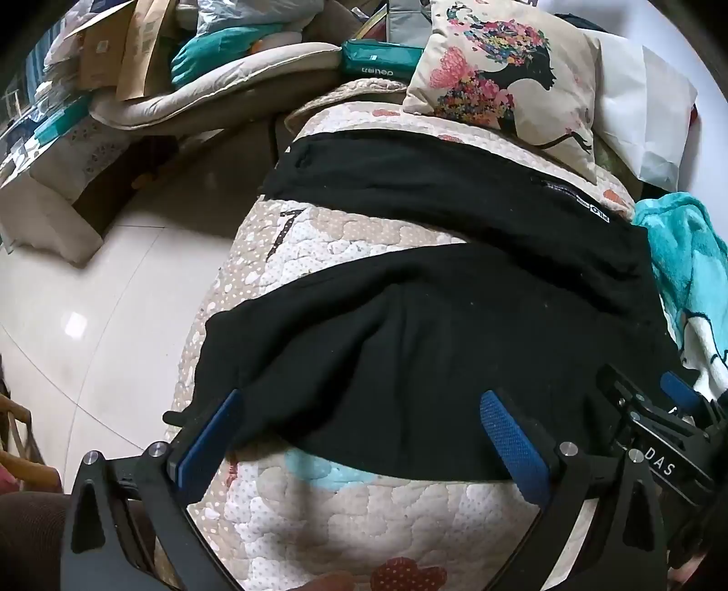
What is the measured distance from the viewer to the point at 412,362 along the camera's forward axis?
0.553 feet

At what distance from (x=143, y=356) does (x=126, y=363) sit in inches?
2.23

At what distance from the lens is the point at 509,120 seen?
0.335m

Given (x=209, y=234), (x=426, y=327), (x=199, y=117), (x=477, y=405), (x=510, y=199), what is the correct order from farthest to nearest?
(x=209, y=234)
(x=199, y=117)
(x=510, y=199)
(x=426, y=327)
(x=477, y=405)

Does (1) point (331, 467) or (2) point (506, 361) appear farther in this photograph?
(2) point (506, 361)

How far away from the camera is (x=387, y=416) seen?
0.152 meters

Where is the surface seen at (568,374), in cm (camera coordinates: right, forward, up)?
(16.1, 17.3, -5.4)

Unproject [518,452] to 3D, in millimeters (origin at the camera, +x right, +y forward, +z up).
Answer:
(52, 74, -49)

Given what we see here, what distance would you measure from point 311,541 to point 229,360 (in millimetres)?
122

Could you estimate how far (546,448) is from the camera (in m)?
0.064

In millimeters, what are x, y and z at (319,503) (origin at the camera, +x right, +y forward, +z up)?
(-24, 126, -109)

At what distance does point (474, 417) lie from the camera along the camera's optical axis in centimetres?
15.6

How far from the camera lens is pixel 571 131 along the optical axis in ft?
0.994

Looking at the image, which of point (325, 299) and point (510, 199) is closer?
point (325, 299)

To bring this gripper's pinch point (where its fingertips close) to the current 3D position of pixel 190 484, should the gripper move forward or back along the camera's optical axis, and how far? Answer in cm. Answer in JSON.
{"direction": "back", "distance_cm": 7.3}

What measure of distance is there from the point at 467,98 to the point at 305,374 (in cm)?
45.8

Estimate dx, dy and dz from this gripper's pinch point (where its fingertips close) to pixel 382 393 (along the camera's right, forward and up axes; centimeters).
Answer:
(1.1, 2.7, -1.6)

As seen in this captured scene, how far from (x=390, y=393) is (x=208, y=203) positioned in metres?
0.861

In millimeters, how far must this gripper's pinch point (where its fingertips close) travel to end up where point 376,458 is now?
53

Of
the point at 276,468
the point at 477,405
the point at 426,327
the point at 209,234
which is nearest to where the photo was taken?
the point at 276,468

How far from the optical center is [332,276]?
193 millimetres

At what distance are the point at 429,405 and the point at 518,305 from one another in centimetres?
11.2

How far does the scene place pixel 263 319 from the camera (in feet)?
0.563

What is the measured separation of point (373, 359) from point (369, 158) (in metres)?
0.222

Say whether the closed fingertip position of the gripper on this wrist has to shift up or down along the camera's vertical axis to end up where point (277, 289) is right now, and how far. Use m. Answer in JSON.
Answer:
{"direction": "up", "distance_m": 0.046}

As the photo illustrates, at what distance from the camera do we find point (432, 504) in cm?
12.9

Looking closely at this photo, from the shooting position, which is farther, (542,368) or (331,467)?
(542,368)
